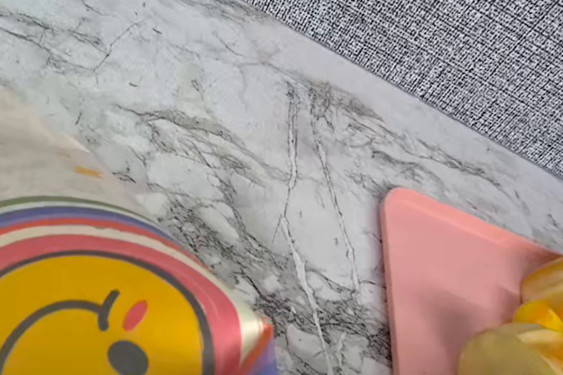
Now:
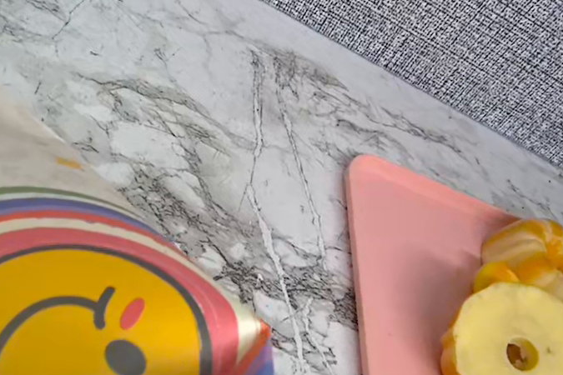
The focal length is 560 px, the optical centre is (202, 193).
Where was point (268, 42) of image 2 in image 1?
[303, 73]
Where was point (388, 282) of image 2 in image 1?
[423, 317]
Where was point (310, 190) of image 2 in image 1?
[344, 222]
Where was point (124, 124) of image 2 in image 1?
[161, 154]
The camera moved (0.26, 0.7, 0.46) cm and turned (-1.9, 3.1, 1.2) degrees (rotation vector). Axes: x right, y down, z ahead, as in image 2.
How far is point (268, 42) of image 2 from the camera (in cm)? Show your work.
Match in image 1: (303, 73)
Lens distortion: small, but non-square pixels can throw off triangulation
Estimated depth ~ 54.6 cm
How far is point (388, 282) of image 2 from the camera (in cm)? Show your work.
Match in image 1: (423, 317)
Lens distortion: small, but non-square pixels can throw off triangulation
Estimated depth ~ 43.4 cm
